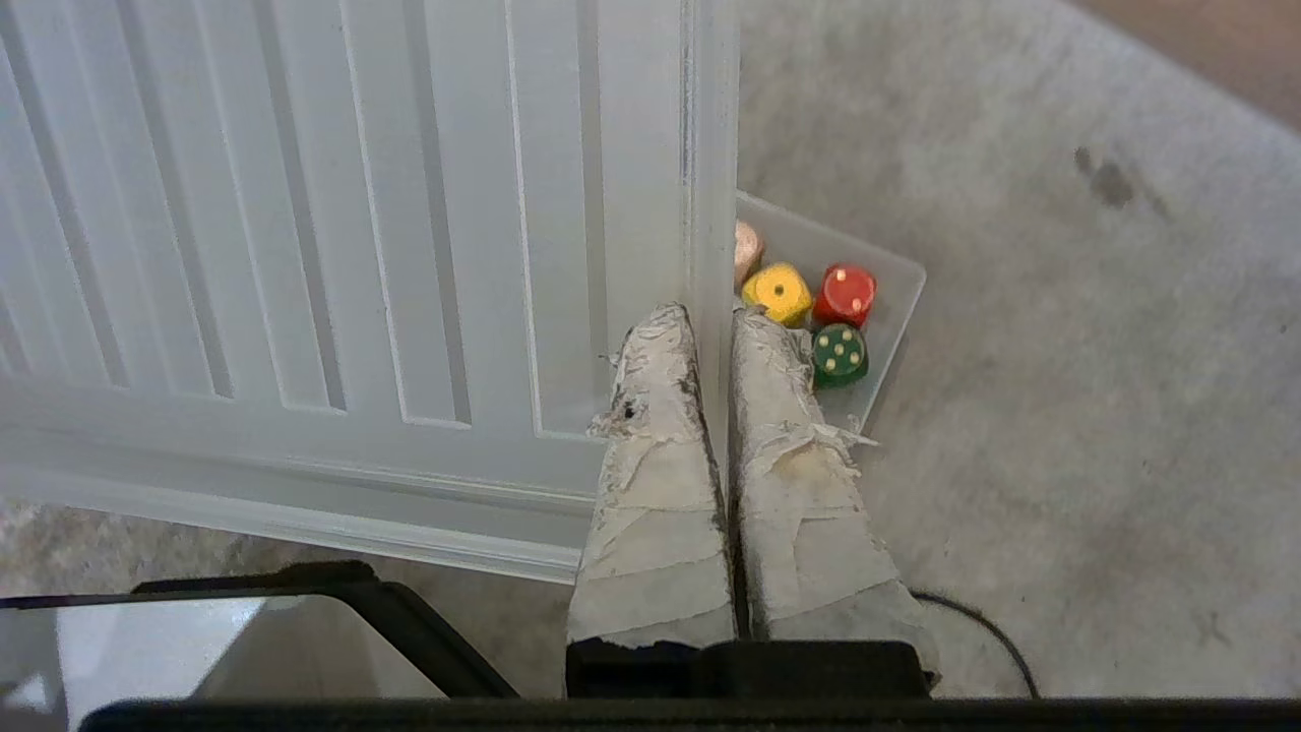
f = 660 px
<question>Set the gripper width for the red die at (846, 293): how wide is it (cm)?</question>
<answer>Something like 5.0 centimetres.</answer>
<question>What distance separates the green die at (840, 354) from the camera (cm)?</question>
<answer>Somewhere near 58.6 centimetres.</answer>
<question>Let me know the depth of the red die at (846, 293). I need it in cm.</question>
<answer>Roughly 59.6 centimetres from the viewpoint.</answer>
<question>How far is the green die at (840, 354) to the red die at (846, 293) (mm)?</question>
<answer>Somewhere around 58 millimetres.</answer>
